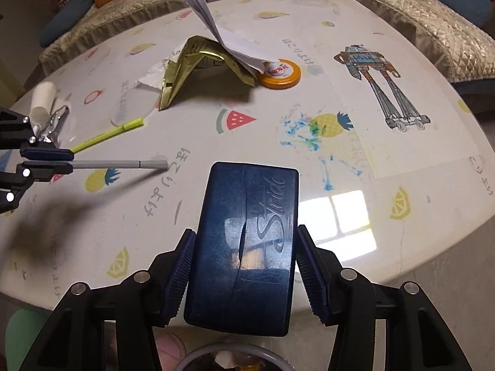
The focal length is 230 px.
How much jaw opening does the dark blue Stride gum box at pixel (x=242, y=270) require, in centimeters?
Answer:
~4.8 centimeters
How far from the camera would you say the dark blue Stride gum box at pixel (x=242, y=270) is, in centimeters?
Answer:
~9.9 centimeters
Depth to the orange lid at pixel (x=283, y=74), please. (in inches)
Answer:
~10.6 inches
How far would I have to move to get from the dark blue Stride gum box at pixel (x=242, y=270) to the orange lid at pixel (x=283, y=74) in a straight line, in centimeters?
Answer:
~25.1 centimeters
